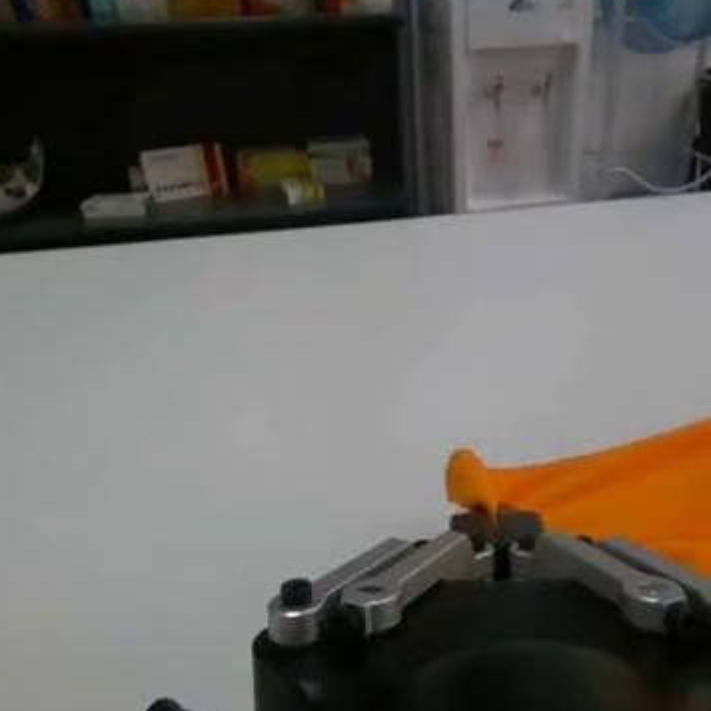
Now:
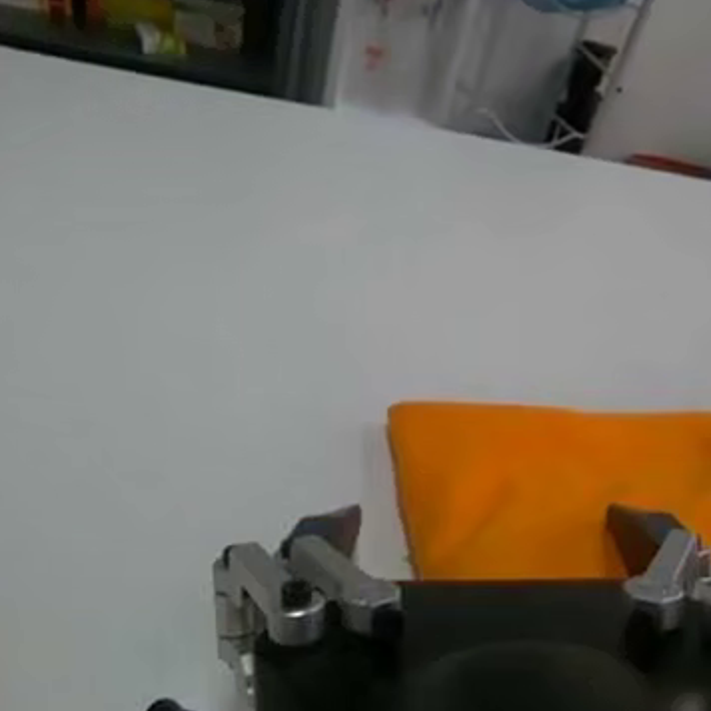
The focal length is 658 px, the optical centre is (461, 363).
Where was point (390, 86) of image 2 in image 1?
[517, 172]
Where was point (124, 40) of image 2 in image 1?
[273, 200]
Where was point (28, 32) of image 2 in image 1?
[195, 218]
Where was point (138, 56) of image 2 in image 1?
[286, 210]
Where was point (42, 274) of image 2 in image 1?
[181, 481]
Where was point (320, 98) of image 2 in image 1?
[452, 202]
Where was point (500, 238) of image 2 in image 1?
[689, 310]
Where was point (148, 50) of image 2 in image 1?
[293, 203]
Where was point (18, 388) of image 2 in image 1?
[155, 644]
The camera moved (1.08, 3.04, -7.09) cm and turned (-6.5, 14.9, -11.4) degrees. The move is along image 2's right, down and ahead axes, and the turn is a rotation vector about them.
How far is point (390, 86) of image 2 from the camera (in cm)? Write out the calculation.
Match in image 1: (517, 172)
Lens distortion: small
Without the rotation = (517, 172) rotated by (6.5, -14.9, 11.4) degrees = (391, 85)
Disparity in x = 391 - 390 = 1 px, too small to triangulate
Depth ≈ 147.2 cm
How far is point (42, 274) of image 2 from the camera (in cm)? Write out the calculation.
Match in image 1: (181, 481)
Lens distortion: small
Without the rotation = (181, 481) rotated by (6.5, -14.9, 11.4) degrees = (-61, 333)
Disparity in x = -61 - 42 = -103 px
Pixels from centre = -61 - 461 = -522 px
Depth = (focal length · move right - pixels from centre · move ahead) / disparity = (658 · 1.08 - (-522) · (-7.09)) / (-103) = (710.64 - 3700.98) / (-103) = -2990.34 / (-103) = 29.0 cm
